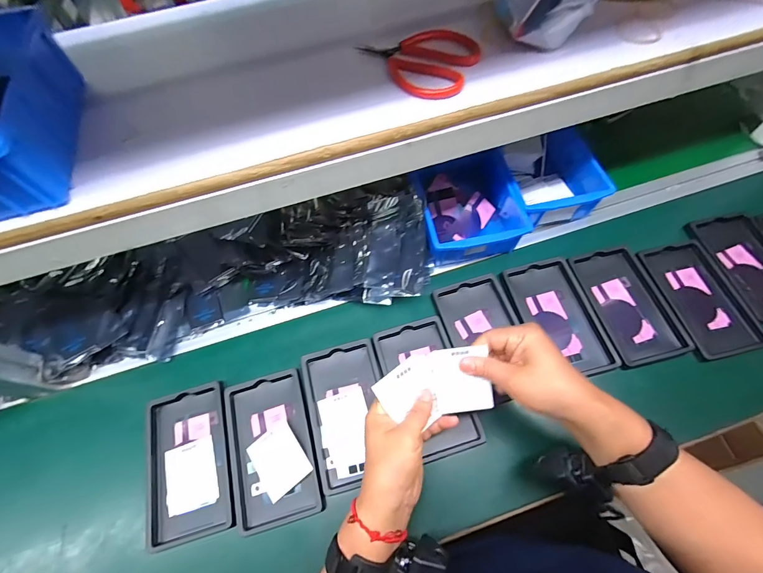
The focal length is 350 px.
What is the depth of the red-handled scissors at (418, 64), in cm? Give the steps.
Edges: (356, 47), (481, 57)
Physical size parallel to the image plane ~ 12.6 cm
Apparent size = sqrt((481 - 356)**2 + (57 - 47)**2) = 125 px
Depth = focal length * physical size / apparent size = 350 * 12.6 / 125 = 35.3 cm
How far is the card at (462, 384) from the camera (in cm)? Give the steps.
Edges: (457, 347), (466, 412)
Physical size parallel to the image plane ~ 6.8 cm
Apparent size = sqrt((466 - 457)**2 + (412 - 347)**2) = 66 px
Depth = focal length * physical size / apparent size = 350 * 6.8 / 66 = 36.1 cm
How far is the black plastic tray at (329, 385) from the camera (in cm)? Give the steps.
Edges: (331, 347), (357, 486)
Physical size parallel to the image plane ~ 17.1 cm
Apparent size = sqrt((357 - 331)**2 + (486 - 347)**2) = 141 px
Depth = focal length * physical size / apparent size = 350 * 17.1 / 141 = 42.4 cm
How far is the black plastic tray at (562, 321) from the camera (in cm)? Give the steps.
Edges: (529, 264), (588, 375)
Physical size parallel to the image plane ~ 16.8 cm
Apparent size = sqrt((588 - 529)**2 + (375 - 264)**2) = 126 px
Depth = focal length * physical size / apparent size = 350 * 16.8 / 126 = 46.7 cm
